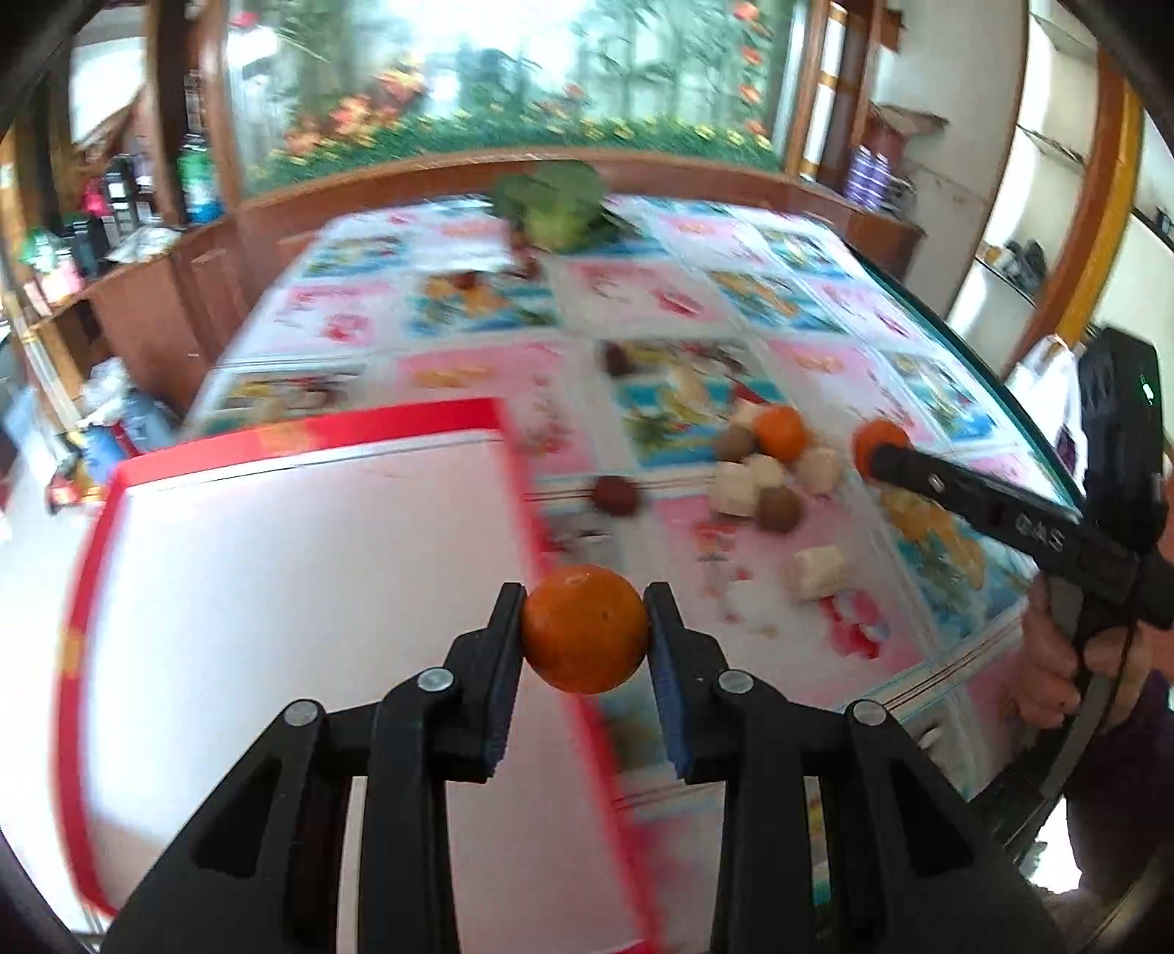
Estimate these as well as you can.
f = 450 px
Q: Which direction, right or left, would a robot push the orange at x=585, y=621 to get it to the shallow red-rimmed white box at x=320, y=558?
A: left
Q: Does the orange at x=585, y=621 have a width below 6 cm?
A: yes
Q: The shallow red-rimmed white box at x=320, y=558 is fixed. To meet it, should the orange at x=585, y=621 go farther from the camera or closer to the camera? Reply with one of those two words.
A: farther
